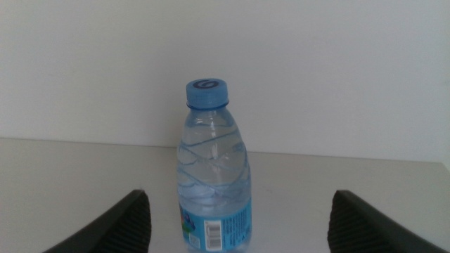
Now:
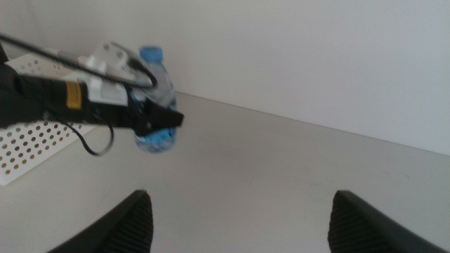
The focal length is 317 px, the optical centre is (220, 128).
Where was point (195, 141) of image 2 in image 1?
out of view
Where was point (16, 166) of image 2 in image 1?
out of view
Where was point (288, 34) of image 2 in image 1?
[75, 22]
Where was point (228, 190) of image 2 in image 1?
out of view
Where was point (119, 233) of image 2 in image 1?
on the gripper
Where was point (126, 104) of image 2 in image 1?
moved
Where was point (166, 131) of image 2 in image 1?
moved
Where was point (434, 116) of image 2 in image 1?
[274, 108]
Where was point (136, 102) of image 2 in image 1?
moved
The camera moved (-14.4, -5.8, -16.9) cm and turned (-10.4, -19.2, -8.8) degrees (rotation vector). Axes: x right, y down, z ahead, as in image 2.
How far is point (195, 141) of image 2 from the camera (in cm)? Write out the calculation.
Same point in image 1: out of view, so can't triangulate
Depth ≈ 65.5 cm
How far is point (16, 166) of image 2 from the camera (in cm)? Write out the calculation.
Same point in image 1: out of view, so can't triangulate
Depth ≈ 56.7 cm
